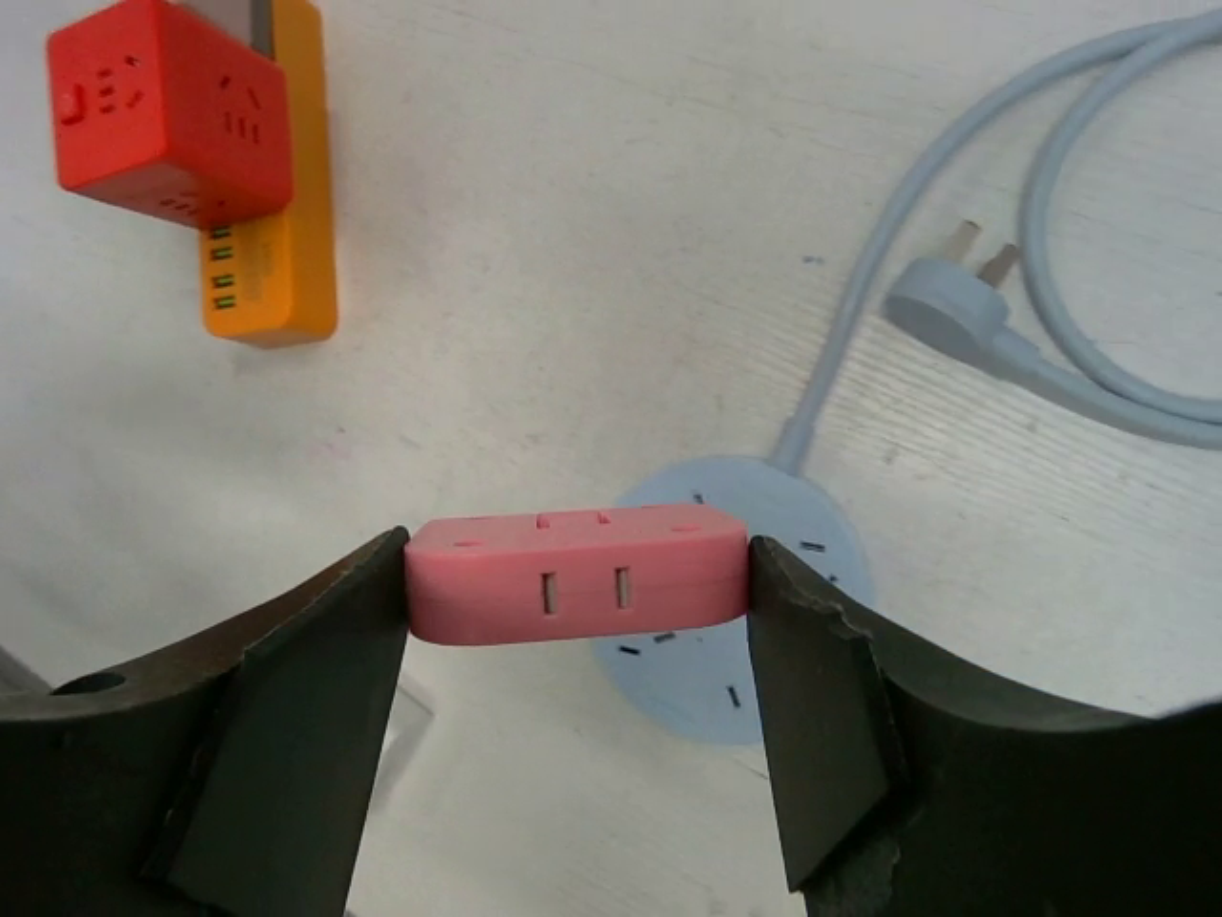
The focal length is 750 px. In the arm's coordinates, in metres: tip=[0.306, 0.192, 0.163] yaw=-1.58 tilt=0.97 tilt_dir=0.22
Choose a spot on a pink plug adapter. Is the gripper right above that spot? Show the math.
Pink plug adapter: pixel (652, 568)
Where the gripper would land: (579, 552)
Error right in the picture ≈ 0.018 m
Error up in the picture ≈ -0.002 m
Picture right, in the arm's axes = (cos(yaw), sin(yaw)) = (cos(-1.58), sin(-1.58)) = (-0.009, -1.000)
Picture up, in the arm's axes = (-sin(yaw), cos(yaw)) = (1.000, -0.009)
Move = error right * picture right + error up * picture up = 0.018 * (-0.009, -1.000) + (-0.002) * (1.000, -0.009) = (-0.002, -0.018) m
Goal = tip + move = (0.306, 0.192) + (-0.002, -0.018) = (0.304, 0.174) m
Length of the move = sqrt((-0.002)^2 + (-0.018)^2) = 0.018 m
Lined up (within 0.02 m)? 0.018 < 0.02, so yes
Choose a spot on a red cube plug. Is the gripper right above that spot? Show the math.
Red cube plug: pixel (167, 109)
Where the gripper would land: (579, 552)
Error right in the picture ≈ -0.172 m
Error up in the picture ≈ 0.144 m
Picture right, in the arm's axes = (cos(yaw), sin(yaw)) = (cos(-1.58), sin(-1.58)) = (-0.009, -1.000)
Picture up, in the arm's axes = (-sin(yaw), cos(yaw)) = (1.000, -0.009)
Move = error right * picture right + error up * picture up = -0.172 * (-0.009, -1.000) + 0.144 * (1.000, -0.009) = (0.146, 0.171) m
Goal = tip + move = (0.306, 0.192) + (0.146, 0.171) = (0.452, 0.363) m
Length of the move = sqrt(0.146^2 + 0.171^2) = 0.225 m
Lined up (within 0.02 m)? 0.225 >= 0.02, so no
